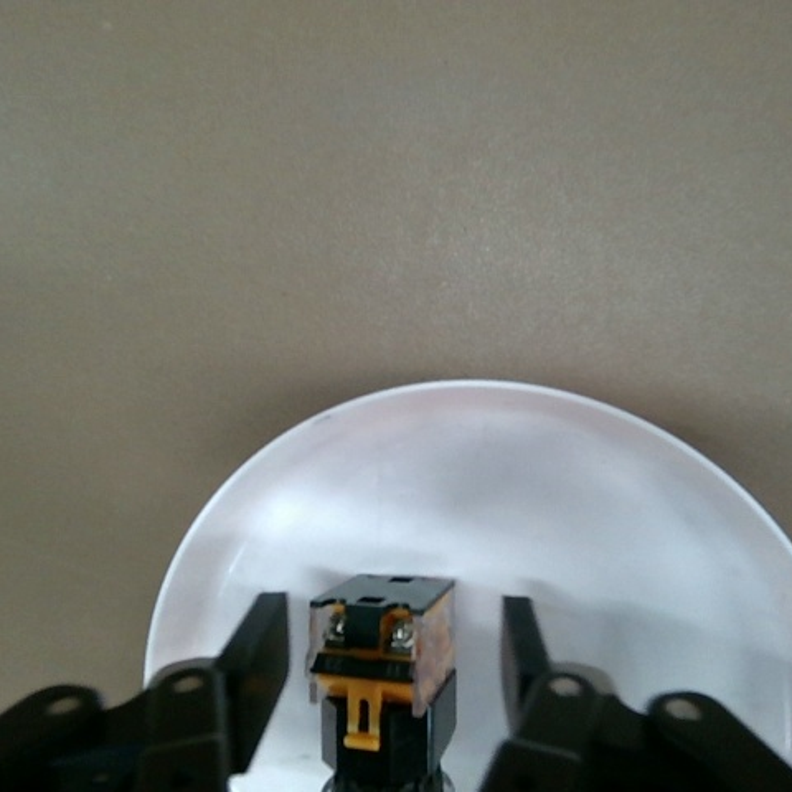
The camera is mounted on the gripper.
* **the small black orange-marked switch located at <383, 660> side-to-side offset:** Left: 0.2 cm
